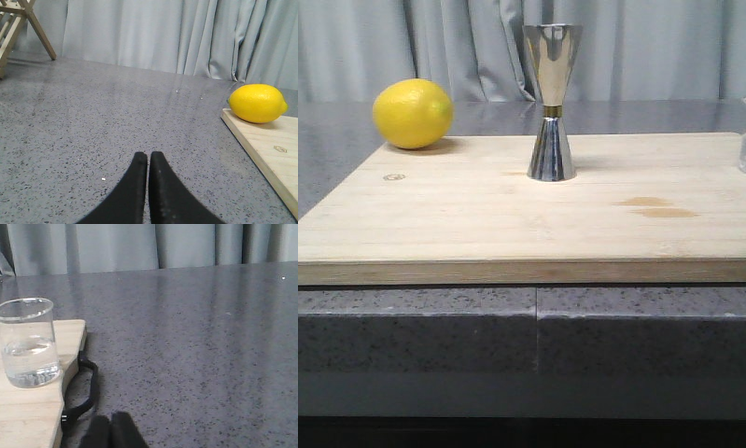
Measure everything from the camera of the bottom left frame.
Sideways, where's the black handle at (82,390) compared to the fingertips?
1.0 in to the left
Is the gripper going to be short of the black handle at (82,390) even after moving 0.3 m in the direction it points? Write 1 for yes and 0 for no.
0
